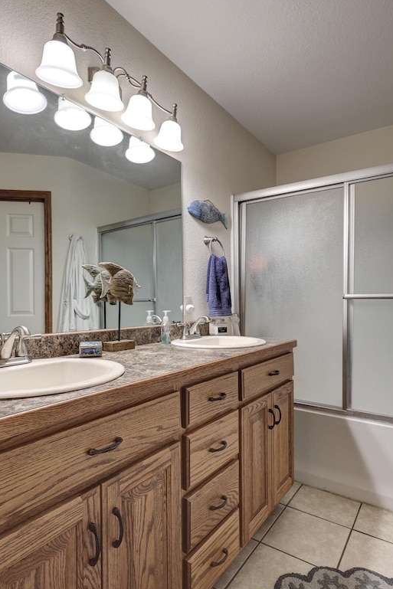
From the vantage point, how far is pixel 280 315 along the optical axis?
2.19 meters

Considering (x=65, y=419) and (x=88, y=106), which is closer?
(x=65, y=419)

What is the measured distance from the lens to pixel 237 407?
49.2 inches

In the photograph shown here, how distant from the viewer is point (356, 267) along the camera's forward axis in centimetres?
190

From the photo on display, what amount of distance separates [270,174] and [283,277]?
3.77 feet

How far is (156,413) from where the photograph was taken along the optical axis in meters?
0.89

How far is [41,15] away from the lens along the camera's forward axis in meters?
1.25

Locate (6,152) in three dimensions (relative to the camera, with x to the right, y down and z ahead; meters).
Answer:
(-0.63, -0.48, 1.16)

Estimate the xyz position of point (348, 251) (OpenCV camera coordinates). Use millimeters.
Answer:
(875, -247, 1920)

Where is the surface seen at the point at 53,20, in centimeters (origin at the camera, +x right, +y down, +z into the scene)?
(-53, -101, 129)

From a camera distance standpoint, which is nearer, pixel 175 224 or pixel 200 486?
pixel 200 486

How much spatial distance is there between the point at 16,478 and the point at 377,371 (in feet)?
6.10

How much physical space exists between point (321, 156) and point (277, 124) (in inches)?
20.2

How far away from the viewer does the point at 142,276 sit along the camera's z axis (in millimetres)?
1671

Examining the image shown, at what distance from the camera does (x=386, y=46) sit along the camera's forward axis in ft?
5.59

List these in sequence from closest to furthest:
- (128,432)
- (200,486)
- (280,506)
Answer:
1. (128,432)
2. (200,486)
3. (280,506)

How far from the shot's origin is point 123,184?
5.29 ft

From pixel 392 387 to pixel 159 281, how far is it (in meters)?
1.42

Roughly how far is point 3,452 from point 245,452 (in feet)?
3.06

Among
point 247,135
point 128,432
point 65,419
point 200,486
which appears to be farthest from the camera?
point 247,135

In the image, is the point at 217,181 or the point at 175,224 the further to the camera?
the point at 217,181

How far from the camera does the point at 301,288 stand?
210 cm

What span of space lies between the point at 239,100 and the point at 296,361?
1707 millimetres
